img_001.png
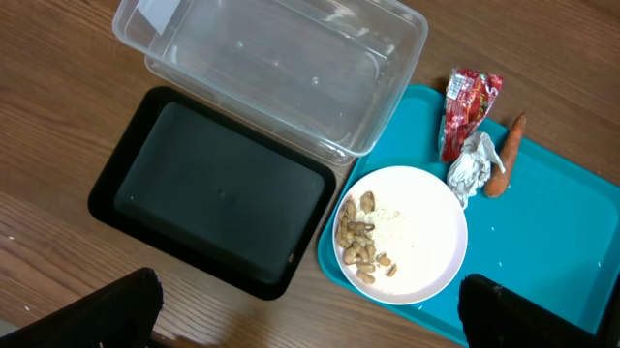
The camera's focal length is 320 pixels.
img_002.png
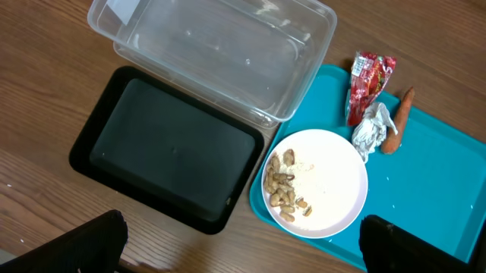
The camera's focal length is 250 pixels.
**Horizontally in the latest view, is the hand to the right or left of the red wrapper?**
Left.

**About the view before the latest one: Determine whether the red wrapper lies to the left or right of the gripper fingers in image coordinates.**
Right.

